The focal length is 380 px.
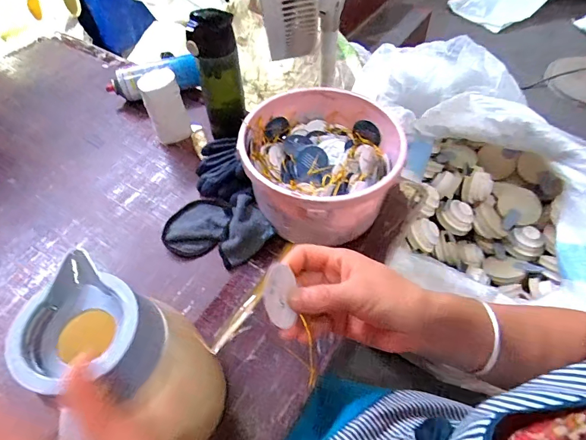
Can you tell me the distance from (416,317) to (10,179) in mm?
714

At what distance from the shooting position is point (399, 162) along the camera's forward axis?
0.510 meters

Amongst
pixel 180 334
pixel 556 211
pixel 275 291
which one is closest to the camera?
pixel 275 291

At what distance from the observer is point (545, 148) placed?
2.496ft

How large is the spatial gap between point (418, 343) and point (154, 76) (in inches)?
22.96

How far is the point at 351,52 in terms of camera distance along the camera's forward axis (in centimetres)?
158.4

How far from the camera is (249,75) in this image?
154.6 cm

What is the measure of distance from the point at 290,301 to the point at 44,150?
2.120 ft

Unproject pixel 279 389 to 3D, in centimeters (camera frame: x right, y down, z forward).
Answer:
(-1.6, 20.1, 45.7)

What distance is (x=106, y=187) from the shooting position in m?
0.659

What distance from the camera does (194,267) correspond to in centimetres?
55.8

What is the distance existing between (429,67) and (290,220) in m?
0.770

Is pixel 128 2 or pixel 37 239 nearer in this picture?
pixel 37 239

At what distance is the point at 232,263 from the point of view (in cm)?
55.5

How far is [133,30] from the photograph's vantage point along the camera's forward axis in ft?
6.244

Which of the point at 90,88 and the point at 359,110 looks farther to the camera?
the point at 90,88

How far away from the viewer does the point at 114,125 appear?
76.4 cm

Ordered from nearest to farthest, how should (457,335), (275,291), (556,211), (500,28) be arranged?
(275,291) → (457,335) → (556,211) → (500,28)

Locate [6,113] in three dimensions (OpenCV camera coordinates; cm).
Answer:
(-58.7, -21.9, 78.9)

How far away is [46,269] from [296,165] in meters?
0.395

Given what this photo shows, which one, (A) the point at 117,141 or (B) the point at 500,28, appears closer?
(A) the point at 117,141

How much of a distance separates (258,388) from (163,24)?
76.06 inches

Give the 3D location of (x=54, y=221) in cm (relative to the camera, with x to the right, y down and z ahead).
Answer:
(-38.3, 0.2, 62.0)
